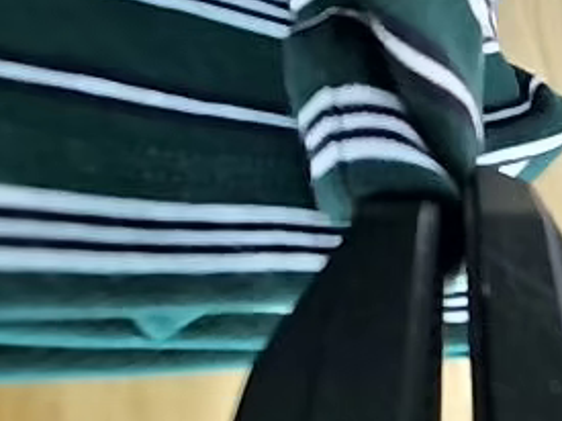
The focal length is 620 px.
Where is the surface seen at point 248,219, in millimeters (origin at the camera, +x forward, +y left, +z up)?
(114, 5, -1)

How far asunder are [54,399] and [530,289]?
0.08 meters

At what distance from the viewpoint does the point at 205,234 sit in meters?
0.11

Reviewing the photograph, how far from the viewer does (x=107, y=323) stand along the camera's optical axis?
10.8cm

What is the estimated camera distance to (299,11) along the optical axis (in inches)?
4.85

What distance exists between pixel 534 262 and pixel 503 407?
0.02 metres

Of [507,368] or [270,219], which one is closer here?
[507,368]

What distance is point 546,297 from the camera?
0.06m

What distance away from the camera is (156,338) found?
0.363 feet

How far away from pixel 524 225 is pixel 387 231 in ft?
0.06

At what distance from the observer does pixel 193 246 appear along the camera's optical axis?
0.11m

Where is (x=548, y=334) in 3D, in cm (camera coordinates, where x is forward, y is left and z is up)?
(6.1, -2.7, -1.3)

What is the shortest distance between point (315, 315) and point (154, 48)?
0.232ft

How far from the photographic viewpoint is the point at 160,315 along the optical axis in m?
0.11

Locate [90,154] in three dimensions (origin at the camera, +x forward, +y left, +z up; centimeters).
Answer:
(11.0, 3.1, 1.0)

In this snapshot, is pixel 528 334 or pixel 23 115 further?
pixel 23 115

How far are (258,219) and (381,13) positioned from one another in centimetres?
4.3

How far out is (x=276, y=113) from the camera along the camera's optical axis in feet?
0.41

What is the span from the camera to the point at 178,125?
0.377 ft

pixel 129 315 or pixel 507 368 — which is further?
pixel 129 315
